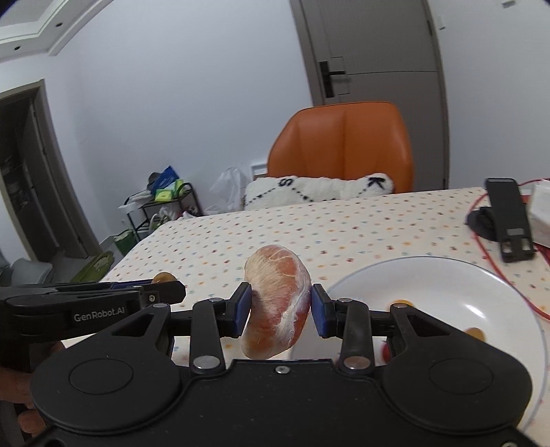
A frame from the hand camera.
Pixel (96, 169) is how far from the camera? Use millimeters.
~1991 mm

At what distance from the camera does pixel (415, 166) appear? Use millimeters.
~1537 mm

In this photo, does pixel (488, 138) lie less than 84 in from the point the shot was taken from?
yes

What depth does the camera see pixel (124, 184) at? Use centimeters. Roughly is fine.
~202 cm

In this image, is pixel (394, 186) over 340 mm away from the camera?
yes

